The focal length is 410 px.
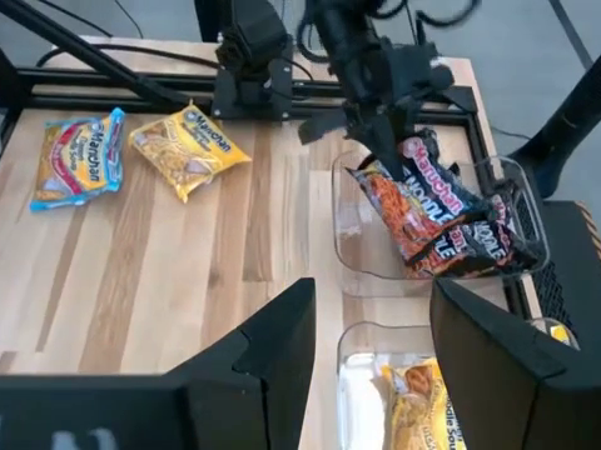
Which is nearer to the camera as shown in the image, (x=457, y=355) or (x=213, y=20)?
(x=457, y=355)

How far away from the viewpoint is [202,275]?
54.6 centimetres

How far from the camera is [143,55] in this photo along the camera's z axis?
73.7cm

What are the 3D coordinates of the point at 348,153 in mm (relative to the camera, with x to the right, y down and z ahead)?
(80, -117, 654)

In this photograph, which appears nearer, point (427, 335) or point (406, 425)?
point (406, 425)

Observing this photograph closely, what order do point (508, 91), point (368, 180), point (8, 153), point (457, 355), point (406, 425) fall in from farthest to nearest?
point (508, 91) → point (8, 153) → point (368, 180) → point (406, 425) → point (457, 355)

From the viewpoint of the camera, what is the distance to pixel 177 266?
1.809 ft

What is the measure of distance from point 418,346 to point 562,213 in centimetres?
141.4

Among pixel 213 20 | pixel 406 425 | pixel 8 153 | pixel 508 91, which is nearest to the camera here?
pixel 406 425

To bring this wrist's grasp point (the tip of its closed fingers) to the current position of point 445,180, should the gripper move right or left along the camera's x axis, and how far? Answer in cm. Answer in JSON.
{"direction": "right", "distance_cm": 14.7}

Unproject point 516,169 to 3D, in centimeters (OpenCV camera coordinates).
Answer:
(30.0, -7.7, 53.5)

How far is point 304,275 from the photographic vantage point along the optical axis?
55.0 centimetres

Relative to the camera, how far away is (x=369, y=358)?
49.7 centimetres

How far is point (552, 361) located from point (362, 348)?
467 mm

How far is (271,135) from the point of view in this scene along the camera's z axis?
670mm

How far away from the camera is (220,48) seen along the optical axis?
0.60 metres

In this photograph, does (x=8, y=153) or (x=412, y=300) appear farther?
(x=8, y=153)

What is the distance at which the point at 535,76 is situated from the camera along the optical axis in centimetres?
210.9

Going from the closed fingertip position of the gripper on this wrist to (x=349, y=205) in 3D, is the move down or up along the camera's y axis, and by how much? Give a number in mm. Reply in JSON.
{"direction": "up", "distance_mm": 48}

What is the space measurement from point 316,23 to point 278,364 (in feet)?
1.39

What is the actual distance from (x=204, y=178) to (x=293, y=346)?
540 millimetres

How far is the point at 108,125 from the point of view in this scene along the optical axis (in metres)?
0.59

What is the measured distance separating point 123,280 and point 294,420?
514 millimetres

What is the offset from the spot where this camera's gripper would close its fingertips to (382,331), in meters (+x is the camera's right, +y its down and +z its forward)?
(0.087, 0.120, 0.407)

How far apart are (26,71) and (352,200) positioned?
1.834ft

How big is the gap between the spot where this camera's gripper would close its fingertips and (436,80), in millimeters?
389

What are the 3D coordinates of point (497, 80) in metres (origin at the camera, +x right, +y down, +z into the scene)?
(1.066, -0.782, 2.086)
